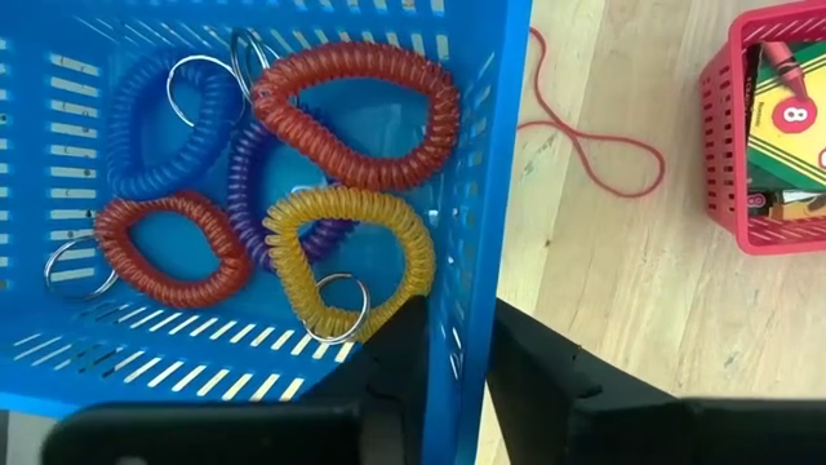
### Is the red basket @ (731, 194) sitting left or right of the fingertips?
Right.

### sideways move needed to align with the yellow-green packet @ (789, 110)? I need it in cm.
16.6 cm right.

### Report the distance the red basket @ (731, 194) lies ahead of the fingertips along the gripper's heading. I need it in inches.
4.2 in.

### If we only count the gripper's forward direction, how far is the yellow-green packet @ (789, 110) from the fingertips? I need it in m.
0.108 m.

